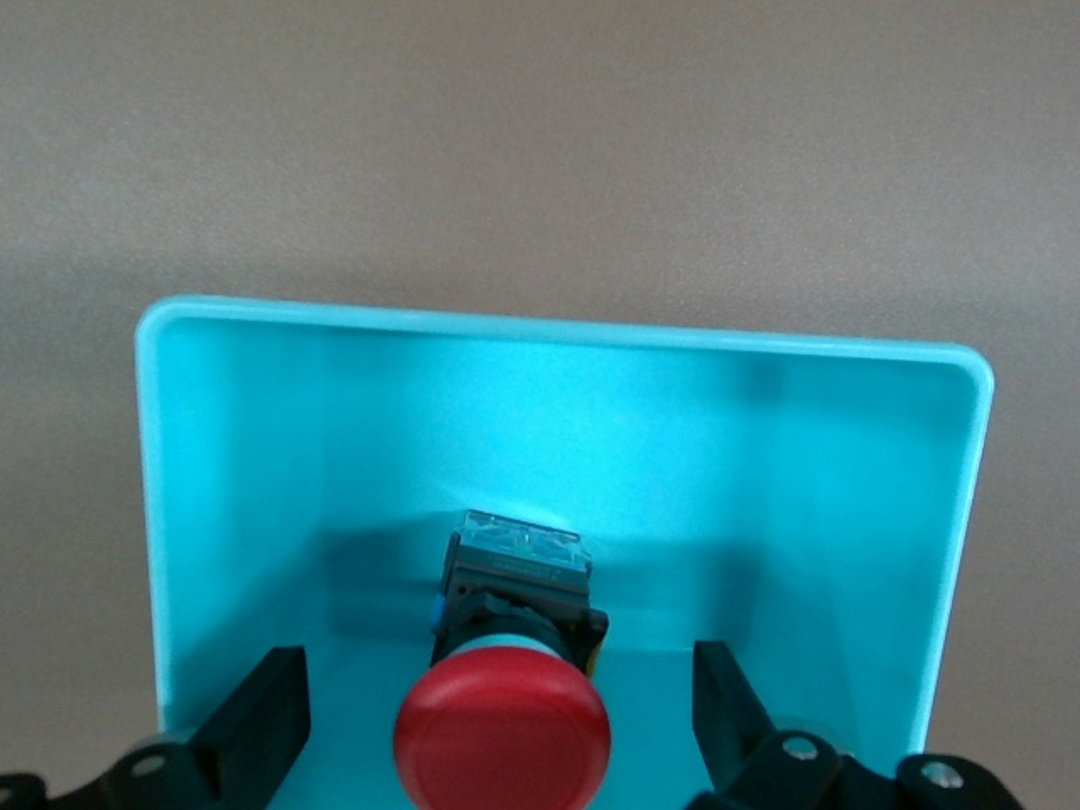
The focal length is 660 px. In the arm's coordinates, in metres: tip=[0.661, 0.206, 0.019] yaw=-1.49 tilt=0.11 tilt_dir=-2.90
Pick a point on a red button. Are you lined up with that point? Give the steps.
Red button: pixel (503, 726)
Spot straight below the gripper: (504, 659)
Error right in the picture ≈ 0.002 m
Error up in the picture ≈ 0.017 m, after correcting for the viewing angle (in raw pixels, the point is below the landing spot)
Picture right, in the arm's axes = (cos(yaw), sin(yaw)) = (cos(-1.49), sin(-1.49)) = (0.081, -0.997)
Picture up, in the arm's axes = (-sin(yaw), cos(yaw)) = (0.997, 0.081)
Move = error right × picture right + error up × picture up = 0.002 × (0.081, -0.997) + 0.017 × (0.997, 0.081) = (0.017, -0.001) m
New position = tip + move = (0.661, 0.206) + (0.017, -0.001) = (0.678, 0.205) m
Distance to move = √(0.017² + (-0.001)²) = 0.017 m
Lined up (within 0.02 m)? 0.017 < 0.02, so yes
